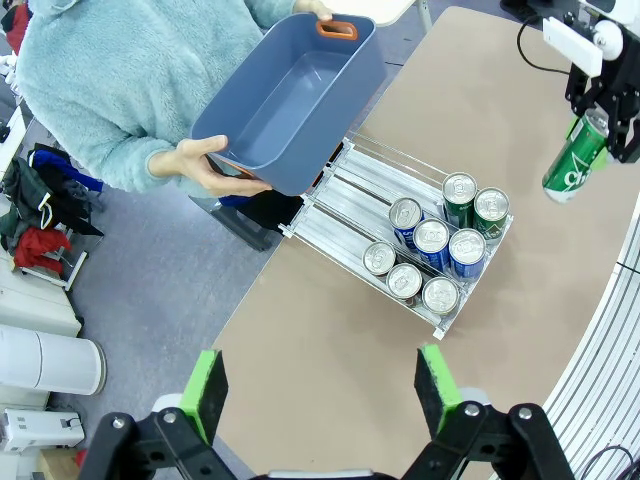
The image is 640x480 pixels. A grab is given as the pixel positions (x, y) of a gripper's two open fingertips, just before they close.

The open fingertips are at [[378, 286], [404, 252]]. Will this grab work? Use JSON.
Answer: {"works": true}

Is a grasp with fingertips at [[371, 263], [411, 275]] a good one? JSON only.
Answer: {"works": false, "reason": "too_narrow"}

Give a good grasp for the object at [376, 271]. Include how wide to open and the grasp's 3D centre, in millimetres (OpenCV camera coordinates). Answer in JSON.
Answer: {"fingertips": [[381, 287], [408, 258]], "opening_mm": 62, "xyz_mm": [113, 46, 542]}

